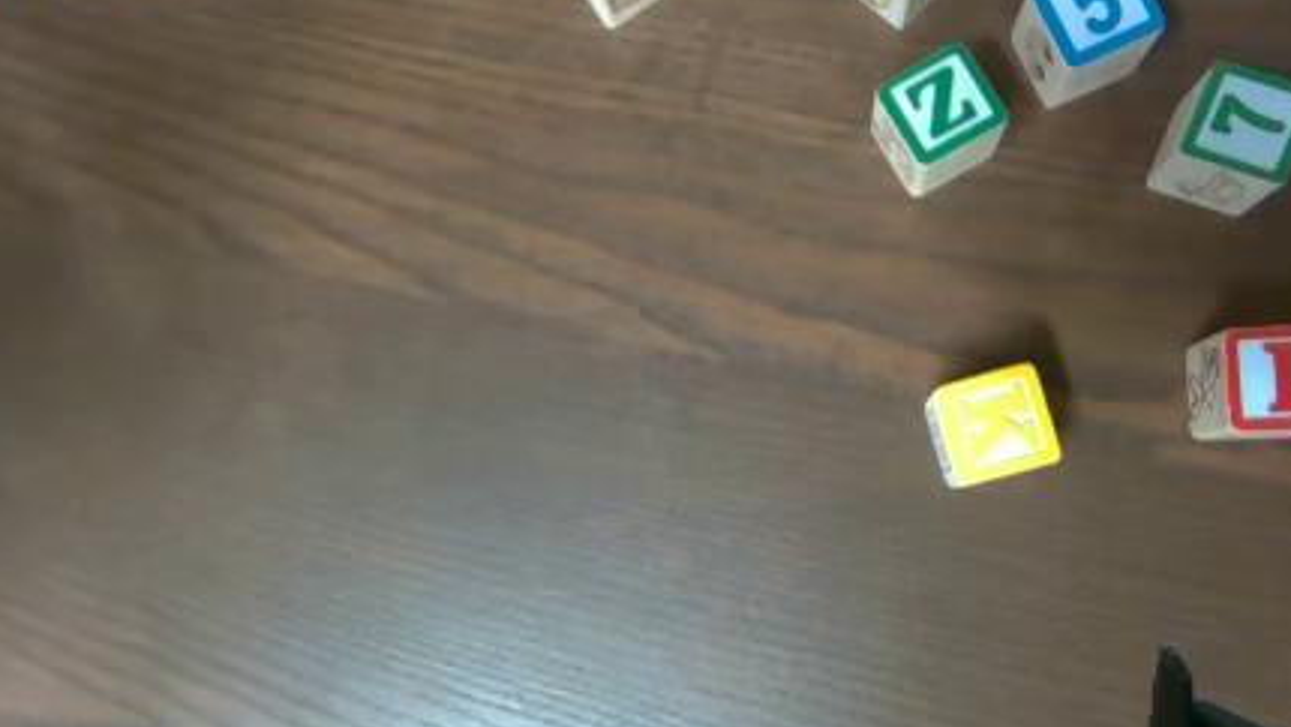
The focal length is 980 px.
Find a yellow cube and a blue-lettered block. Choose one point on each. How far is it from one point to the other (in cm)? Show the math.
Yellow cube: at (995, 443), depth ≈ 28.9 cm
Blue-lettered block: at (1091, 25), depth ≈ 28.7 cm
Difference across the image ≈ 12.7 cm
Depth difference = 28.9 - 28.7 = 0.2 cm
Distance = √(difference across the image² + depth difference²) = √(12.7² + 0.2²) = 12.7 cm
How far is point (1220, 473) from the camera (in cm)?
30.2
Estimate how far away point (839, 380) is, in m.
0.326
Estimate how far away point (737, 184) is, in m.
0.336
